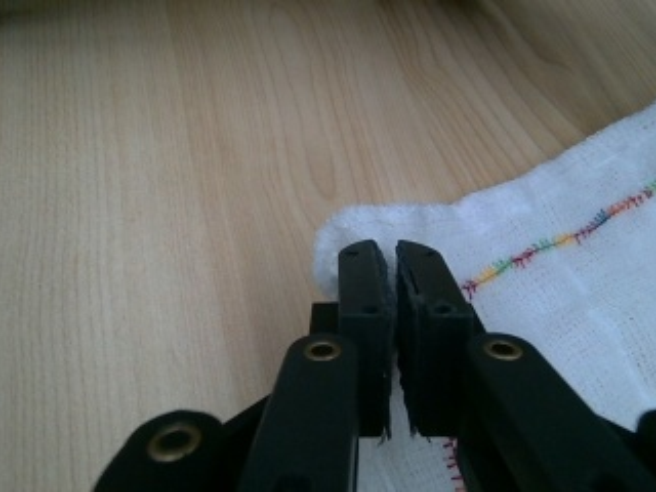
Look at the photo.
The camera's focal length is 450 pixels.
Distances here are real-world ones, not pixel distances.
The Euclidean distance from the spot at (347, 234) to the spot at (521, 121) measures 10 cm.
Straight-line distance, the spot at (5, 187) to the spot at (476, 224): 16 cm.
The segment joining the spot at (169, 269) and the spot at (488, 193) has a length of 12 cm.
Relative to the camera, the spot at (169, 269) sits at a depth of 14 cm.
